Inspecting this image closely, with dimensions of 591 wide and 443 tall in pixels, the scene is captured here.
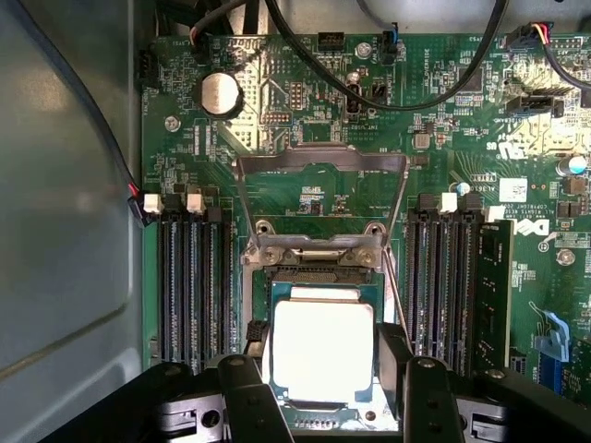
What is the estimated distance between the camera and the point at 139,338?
0.613 ft

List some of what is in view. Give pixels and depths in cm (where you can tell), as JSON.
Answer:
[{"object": "green motherboard", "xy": [305, 110], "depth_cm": 17.9}, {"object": "open socket", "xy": [319, 277]}, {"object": "green memory stick", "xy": [495, 296], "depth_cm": 15.6}, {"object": "cpu", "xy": [322, 350], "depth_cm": 14.0}]

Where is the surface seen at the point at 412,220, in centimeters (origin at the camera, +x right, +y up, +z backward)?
(5.7, 0.3, -17.6)

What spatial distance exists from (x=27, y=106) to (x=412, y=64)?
0.159 metres

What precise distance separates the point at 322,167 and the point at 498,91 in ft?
0.301

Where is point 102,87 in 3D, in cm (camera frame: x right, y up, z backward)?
(-8.1, 5.9, -15.3)

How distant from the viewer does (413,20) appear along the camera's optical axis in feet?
0.613

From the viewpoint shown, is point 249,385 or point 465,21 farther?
point 465,21

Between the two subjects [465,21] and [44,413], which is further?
[465,21]

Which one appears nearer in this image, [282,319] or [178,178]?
[282,319]

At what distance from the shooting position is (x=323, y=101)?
0.584ft

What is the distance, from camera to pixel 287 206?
0.181 metres

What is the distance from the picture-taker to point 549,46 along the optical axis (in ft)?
0.514

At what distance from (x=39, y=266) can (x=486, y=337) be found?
0.181m

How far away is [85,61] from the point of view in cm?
14.0

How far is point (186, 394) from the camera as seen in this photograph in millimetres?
93

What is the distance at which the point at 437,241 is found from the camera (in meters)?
0.175

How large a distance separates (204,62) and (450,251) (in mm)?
152
